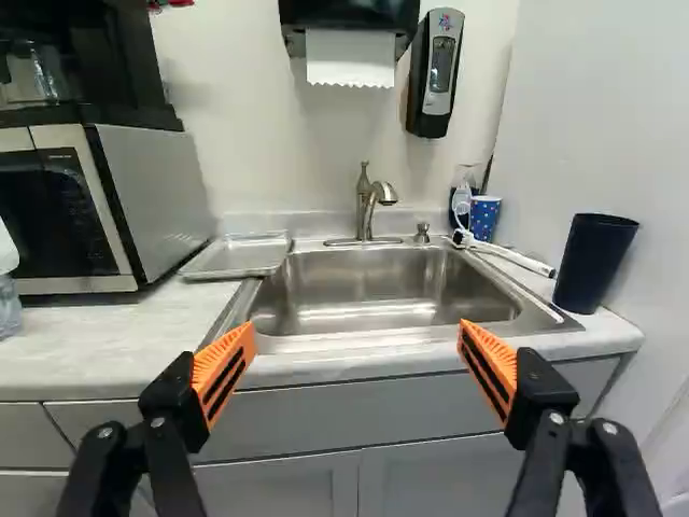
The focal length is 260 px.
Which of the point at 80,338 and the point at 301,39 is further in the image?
the point at 301,39

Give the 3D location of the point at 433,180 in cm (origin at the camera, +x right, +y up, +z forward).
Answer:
(27.1, 30.3, 88.6)

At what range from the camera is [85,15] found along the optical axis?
0.429 metres

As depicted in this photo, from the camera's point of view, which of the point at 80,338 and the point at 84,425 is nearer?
the point at 84,425

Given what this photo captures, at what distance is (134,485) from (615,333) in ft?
2.002

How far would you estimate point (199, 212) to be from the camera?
73.7 cm

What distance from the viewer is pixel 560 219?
22.56 inches

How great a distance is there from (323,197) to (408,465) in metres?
0.755

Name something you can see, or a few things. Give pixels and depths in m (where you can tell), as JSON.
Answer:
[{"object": "sink", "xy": [371, 275], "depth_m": 0.820}, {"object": "blue spotted cup", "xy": [484, 219], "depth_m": 0.768}, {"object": "bench", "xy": [98, 339], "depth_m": 0.408}, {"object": "microwave", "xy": [152, 206], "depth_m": 0.530}, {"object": "tray", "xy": [239, 257]}, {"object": "tall dark cup", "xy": [592, 264], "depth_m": 0.423}]

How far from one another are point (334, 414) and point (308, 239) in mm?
595

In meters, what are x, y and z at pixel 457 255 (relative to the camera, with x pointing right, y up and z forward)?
(0.301, 0.037, 0.758)

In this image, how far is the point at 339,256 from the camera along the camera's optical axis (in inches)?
31.40

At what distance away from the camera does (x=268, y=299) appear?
590 mm

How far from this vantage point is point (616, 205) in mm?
453

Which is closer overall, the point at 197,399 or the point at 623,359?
the point at 197,399

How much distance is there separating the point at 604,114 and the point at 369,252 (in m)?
0.589

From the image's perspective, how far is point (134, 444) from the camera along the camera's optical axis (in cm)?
10.1

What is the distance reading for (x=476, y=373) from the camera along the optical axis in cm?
15.5
